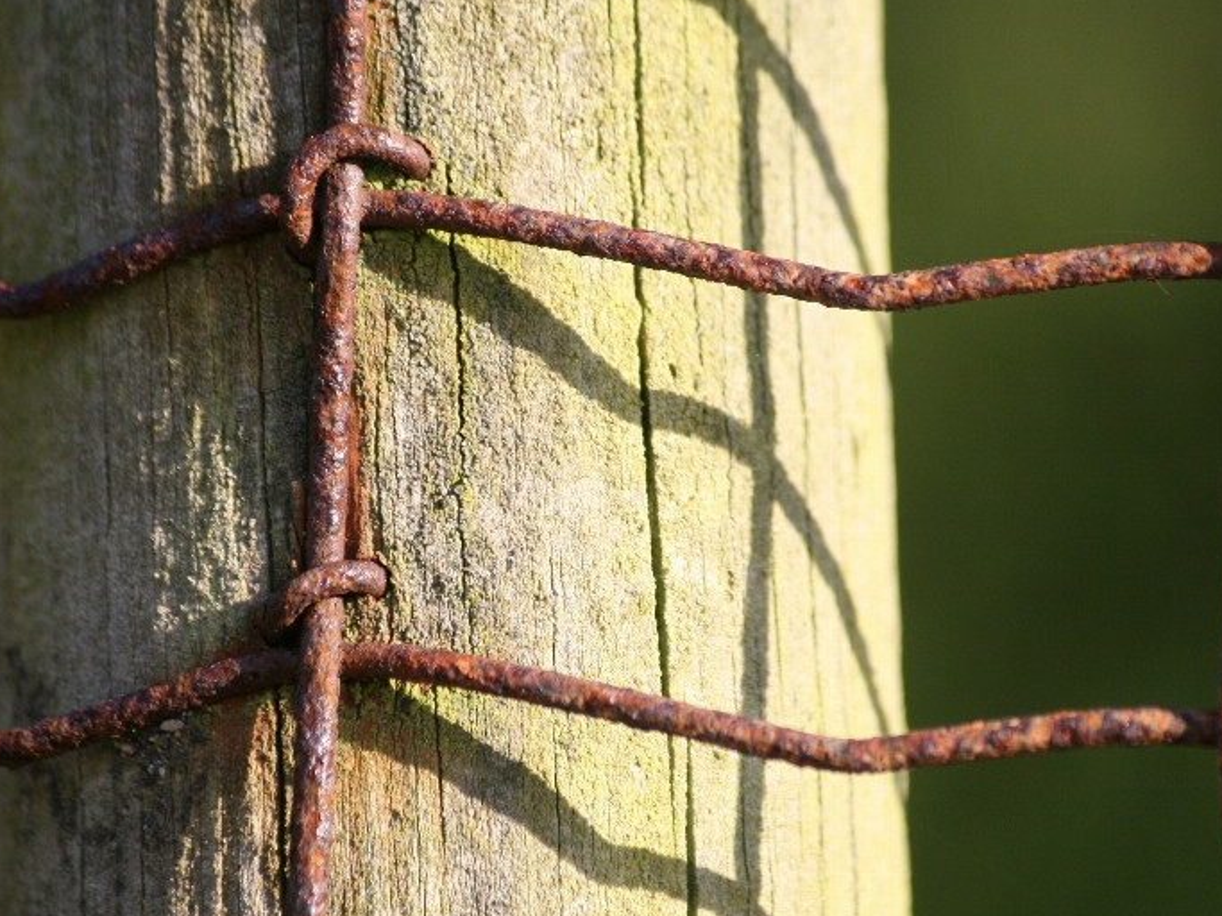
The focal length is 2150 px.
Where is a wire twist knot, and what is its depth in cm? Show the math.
Position in the image: (335, 154)
Opposite edges: (281, 210), (401, 133)
Size in the image = sqrt((401 - 281)^2 + (210 - 133)^2) = 143 px
Real size ≈ 1.6 cm
Distance = focal length * real size / size in the image = 2150 * 1.6 / 143 = 24.1 cm
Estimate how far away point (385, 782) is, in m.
0.247
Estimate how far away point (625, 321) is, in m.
0.254
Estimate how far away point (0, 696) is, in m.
0.272
